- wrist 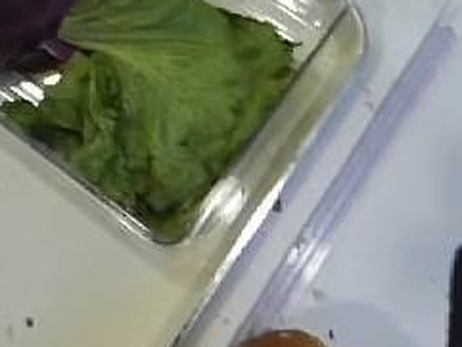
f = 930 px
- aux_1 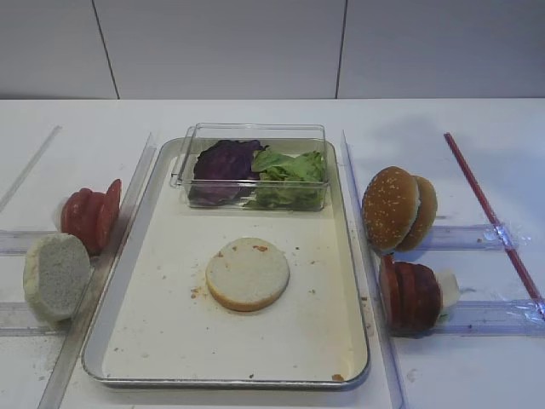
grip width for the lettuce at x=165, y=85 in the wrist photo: 10 centimeters.
